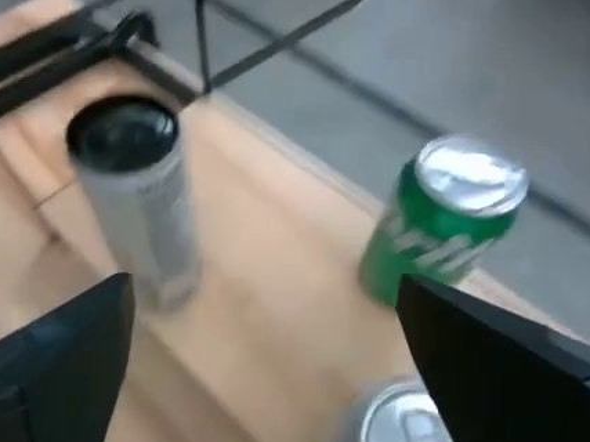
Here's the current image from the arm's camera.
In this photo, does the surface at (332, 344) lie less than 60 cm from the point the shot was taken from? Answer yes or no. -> yes
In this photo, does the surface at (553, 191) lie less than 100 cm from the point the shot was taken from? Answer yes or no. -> no
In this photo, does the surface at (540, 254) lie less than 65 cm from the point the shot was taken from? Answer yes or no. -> no
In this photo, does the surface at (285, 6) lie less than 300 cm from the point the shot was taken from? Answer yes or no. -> yes
